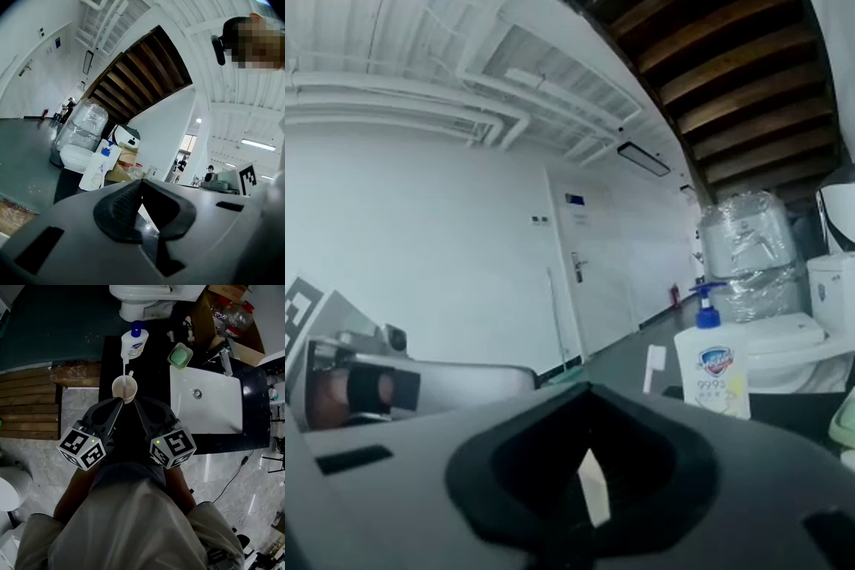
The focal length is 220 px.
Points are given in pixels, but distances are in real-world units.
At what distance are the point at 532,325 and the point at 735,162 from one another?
230.4 cm

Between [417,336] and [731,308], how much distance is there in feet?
6.592

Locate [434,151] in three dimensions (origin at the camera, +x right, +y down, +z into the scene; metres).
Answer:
(-1.182, -1.104, 1.624)

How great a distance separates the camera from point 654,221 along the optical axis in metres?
3.544

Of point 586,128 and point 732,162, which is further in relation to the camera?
point 586,128

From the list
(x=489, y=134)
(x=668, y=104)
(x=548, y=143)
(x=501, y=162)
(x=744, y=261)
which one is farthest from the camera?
(x=548, y=143)

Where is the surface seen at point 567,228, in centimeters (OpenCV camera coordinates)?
(-3.1, -61.9, 239.5)

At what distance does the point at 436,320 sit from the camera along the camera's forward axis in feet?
5.082

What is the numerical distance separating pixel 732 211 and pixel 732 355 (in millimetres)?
1126

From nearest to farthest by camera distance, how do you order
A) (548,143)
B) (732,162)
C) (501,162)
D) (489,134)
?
1. (732,162)
2. (489,134)
3. (501,162)
4. (548,143)

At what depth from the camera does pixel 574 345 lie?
2224 mm

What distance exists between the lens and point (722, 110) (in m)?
1.115

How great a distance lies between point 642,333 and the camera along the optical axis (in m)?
2.730

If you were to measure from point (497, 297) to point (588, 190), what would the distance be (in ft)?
5.683

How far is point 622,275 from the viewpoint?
282.5 centimetres

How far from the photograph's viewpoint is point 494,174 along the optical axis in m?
1.952

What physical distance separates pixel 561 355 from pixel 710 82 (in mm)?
2519

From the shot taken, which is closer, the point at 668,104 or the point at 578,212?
the point at 668,104

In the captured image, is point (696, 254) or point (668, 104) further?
point (696, 254)

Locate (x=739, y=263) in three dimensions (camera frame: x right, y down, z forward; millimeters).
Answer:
(890, -111, 978)

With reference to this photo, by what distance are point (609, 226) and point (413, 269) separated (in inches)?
86.46

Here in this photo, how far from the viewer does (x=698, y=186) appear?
186.1 centimetres

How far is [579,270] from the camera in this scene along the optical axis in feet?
7.900
